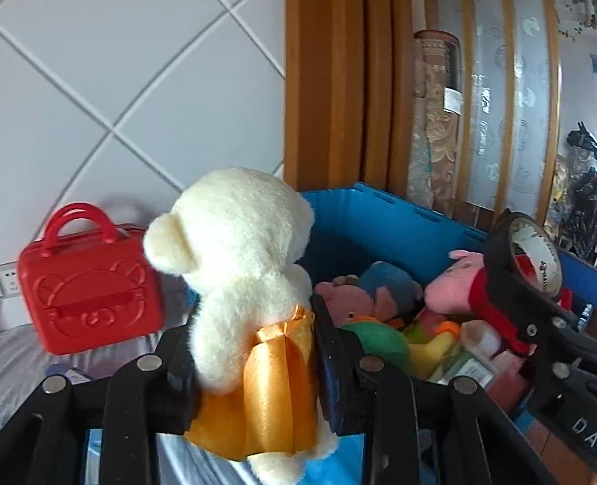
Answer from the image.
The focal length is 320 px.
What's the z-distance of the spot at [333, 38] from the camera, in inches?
The depth is 26.7 in.
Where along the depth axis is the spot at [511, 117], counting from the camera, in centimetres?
I'd say 99.3 cm.
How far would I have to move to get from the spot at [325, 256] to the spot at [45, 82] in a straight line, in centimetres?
That's roughly 68.6 cm.
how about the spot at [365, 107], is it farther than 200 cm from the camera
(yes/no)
No
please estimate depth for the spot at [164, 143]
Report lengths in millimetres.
Looks like 625 mm.
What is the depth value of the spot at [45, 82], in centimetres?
Its depth is about 41.2 cm.
